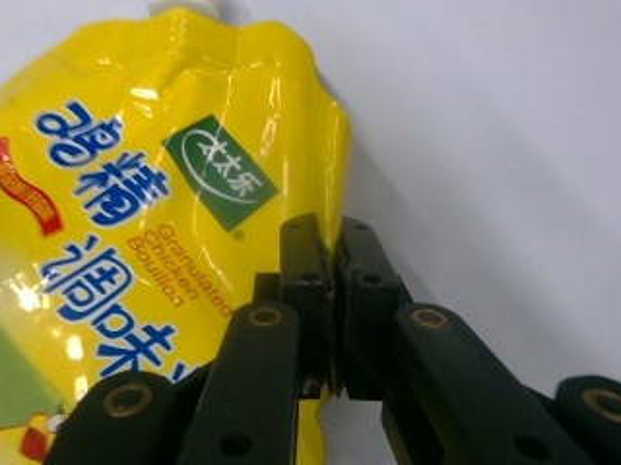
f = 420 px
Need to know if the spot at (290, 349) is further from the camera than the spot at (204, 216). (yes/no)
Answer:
no
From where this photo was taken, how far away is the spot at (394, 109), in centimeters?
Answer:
14.3 cm
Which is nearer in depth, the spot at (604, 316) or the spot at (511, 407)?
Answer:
the spot at (511, 407)
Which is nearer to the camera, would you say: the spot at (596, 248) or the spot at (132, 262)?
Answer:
the spot at (132, 262)
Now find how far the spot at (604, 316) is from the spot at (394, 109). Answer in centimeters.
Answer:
8.9 cm
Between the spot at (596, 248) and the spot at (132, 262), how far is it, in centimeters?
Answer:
13.7 cm
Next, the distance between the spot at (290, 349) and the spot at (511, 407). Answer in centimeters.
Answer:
2.9 cm
